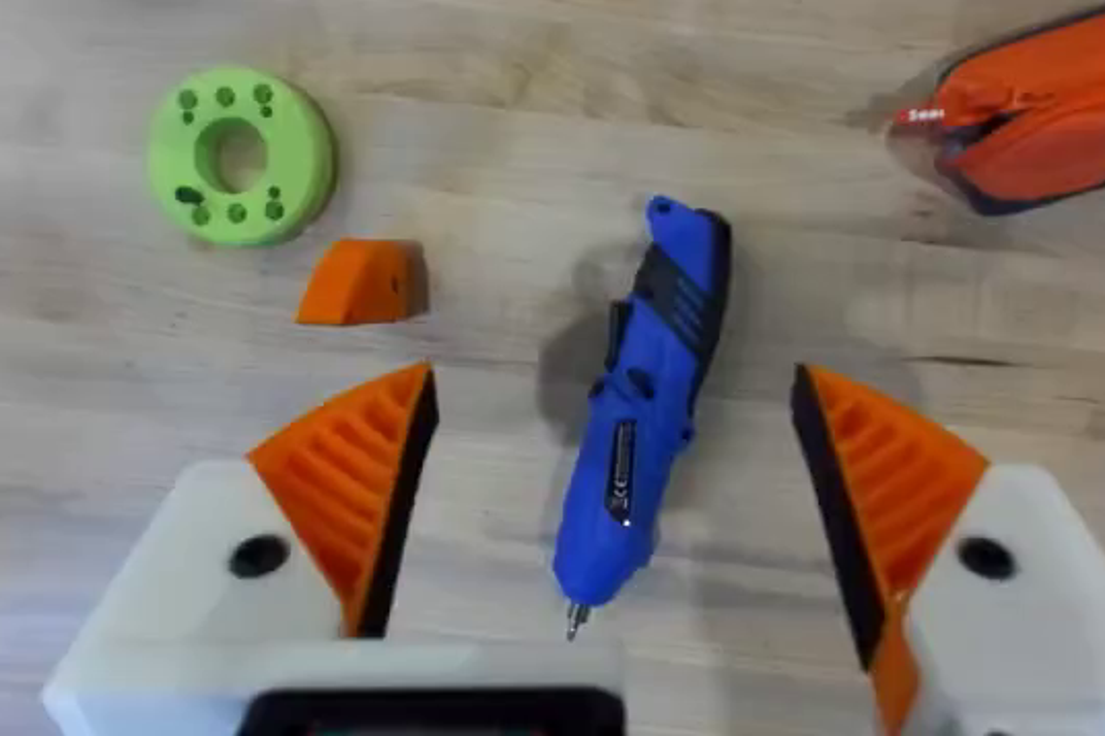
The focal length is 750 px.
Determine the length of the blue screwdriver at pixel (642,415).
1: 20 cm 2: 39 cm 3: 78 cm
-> 1: 20 cm
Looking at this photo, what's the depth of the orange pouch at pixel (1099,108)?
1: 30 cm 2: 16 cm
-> 1: 30 cm
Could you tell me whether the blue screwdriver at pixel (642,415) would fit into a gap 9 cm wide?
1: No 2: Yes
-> 2: Yes
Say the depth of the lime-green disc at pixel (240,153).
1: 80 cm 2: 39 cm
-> 2: 39 cm
